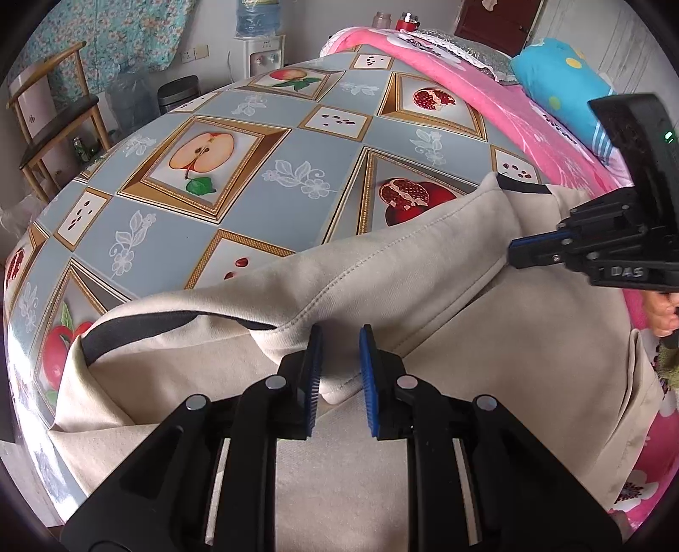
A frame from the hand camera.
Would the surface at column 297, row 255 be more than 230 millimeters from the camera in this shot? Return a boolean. False
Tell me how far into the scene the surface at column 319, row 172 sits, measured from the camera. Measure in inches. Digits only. 8.0
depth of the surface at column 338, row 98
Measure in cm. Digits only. 28.1
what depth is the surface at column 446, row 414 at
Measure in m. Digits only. 0.061
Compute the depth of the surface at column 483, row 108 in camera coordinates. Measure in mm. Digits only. 304
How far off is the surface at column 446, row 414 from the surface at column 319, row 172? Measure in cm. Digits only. 19.2
